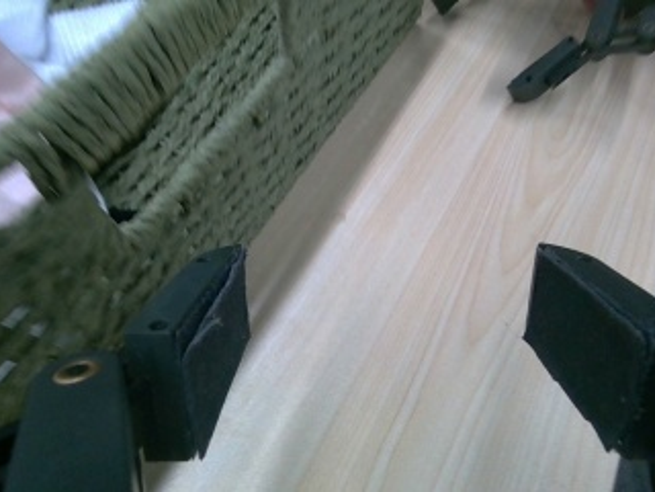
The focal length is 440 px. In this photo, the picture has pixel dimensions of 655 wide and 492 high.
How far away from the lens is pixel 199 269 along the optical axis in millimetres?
89

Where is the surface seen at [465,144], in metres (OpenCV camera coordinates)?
(0.075, -0.055, 0.237)

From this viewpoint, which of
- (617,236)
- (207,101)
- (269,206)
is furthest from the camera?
(617,236)

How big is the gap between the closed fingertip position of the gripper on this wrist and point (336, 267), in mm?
86

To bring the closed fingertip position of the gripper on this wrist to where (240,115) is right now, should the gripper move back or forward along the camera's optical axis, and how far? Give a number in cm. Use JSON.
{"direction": "forward", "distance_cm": 2.8}

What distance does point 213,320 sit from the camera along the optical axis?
0.08 metres

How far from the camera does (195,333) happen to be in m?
0.07

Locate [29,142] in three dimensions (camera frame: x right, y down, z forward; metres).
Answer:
(-0.052, -0.018, 0.079)

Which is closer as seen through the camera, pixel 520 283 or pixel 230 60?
pixel 230 60

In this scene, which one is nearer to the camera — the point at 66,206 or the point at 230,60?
the point at 66,206

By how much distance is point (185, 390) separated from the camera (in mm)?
69

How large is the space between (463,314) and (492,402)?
0.123 ft

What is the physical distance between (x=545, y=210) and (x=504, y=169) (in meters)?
0.03

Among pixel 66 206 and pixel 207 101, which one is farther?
pixel 207 101

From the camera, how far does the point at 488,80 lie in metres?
0.26

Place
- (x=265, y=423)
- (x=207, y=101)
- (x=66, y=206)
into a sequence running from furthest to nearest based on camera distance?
(x=265, y=423) → (x=207, y=101) → (x=66, y=206)

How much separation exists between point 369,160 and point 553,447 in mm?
151

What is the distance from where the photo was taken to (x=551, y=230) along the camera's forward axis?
21.7cm

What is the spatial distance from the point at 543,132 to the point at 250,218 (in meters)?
0.17

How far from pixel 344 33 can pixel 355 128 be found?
0.190 feet

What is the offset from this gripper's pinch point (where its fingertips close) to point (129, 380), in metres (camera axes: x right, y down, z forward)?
(-0.045, 0.014, -0.044)

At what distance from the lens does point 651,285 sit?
0.21 meters

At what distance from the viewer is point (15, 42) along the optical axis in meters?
0.21

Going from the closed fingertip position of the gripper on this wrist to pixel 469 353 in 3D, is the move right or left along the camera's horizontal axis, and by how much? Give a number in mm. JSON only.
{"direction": "right", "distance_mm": 45}

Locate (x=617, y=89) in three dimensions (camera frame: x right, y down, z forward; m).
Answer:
(0.181, -0.098, 0.268)

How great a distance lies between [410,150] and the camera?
0.23 m
